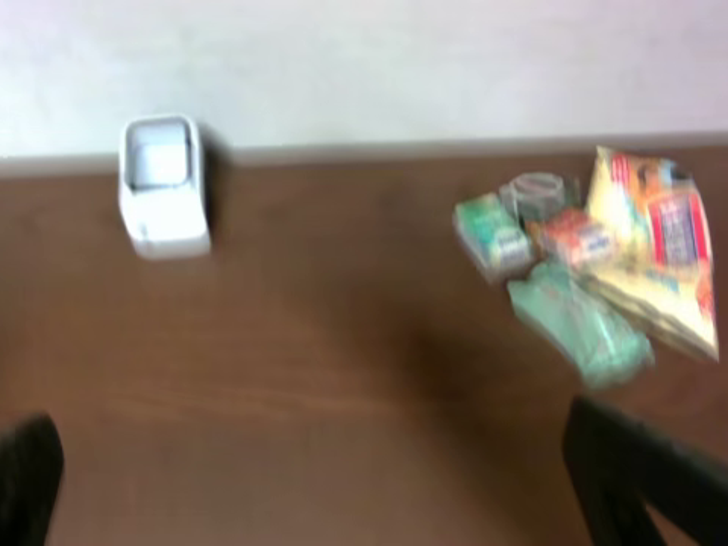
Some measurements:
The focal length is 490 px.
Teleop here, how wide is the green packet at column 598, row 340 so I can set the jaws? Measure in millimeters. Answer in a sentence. Side to side, the width of the green packet at column 598, row 340 is about 55mm.
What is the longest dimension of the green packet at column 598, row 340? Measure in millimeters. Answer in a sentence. The real-world length of the green packet at column 598, row 340 comes to approximately 126mm.
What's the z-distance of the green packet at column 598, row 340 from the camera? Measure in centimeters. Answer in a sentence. From where the picture was taken, the green packet at column 598, row 340 is about 42.8cm away.
